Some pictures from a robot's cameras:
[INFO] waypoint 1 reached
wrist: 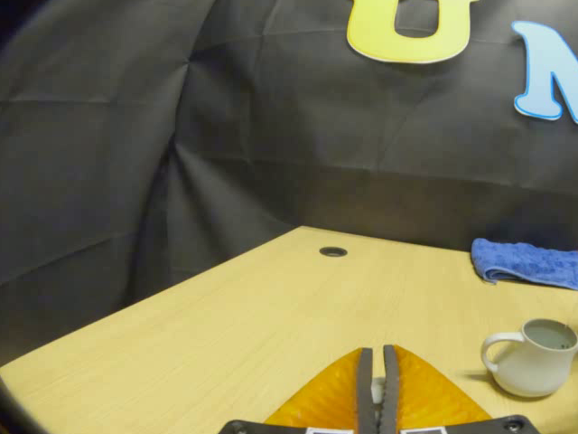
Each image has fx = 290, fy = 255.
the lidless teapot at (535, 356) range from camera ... 148 millimeters
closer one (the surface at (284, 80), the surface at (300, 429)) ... The surface at (300, 429)
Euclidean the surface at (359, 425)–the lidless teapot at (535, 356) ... 208 millimeters
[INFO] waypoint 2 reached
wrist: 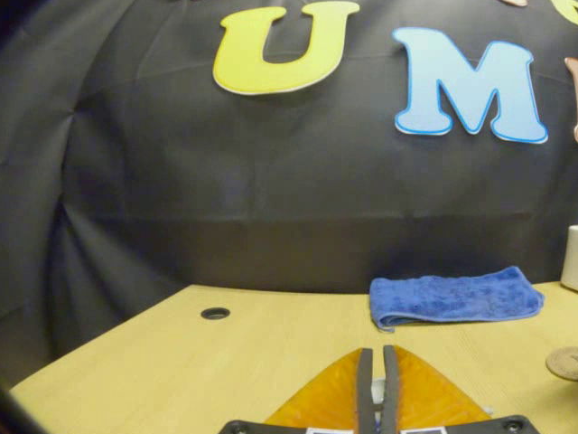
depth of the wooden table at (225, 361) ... 356 millimeters
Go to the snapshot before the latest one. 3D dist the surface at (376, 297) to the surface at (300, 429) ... 357 millimeters
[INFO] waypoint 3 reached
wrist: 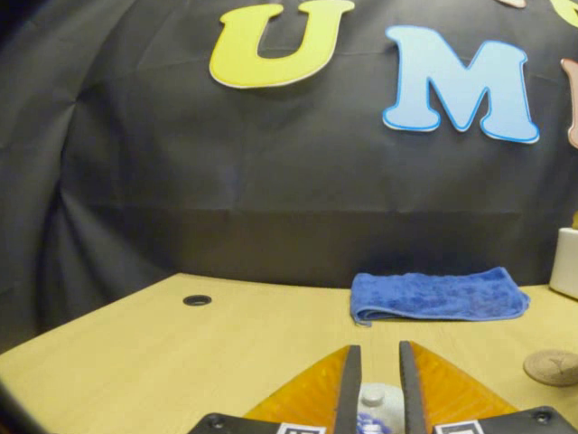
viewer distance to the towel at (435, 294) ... 462 millimeters
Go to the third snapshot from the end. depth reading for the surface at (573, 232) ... 431 millimeters
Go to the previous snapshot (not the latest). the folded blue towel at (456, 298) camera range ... 453 millimeters
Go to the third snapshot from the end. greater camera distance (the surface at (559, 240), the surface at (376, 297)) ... The surface at (559, 240)
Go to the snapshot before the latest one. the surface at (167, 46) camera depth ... 640 millimeters
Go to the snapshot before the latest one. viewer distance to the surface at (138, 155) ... 645 millimeters
